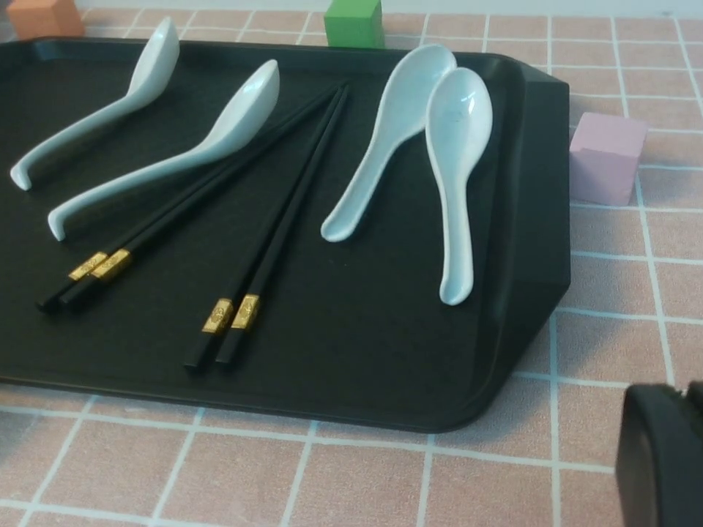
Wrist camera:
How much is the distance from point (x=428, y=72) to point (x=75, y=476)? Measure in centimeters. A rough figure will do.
30 cm
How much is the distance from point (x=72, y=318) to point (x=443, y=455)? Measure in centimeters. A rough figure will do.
19 cm
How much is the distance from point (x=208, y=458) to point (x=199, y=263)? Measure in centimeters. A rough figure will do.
12 cm
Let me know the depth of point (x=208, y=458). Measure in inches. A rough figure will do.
11 in
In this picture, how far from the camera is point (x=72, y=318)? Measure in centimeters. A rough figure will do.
34 cm
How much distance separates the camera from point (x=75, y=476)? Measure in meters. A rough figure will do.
0.28 m
